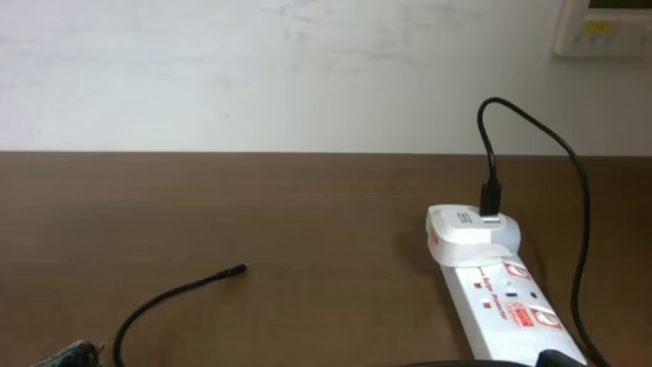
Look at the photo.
Operator: What is the depth value of the spot at pixel (266, 298)? (in meters)
Robot: 0.363 m
Operator: What's the range from the camera to the spot at pixel (330, 265)? (in meters)
Robot: 0.404 m
Operator: Can you tell me whether the spot at pixel (583, 293) or the spot at pixel (550, 14) is closer to the camera?
Robot: the spot at pixel (583, 293)
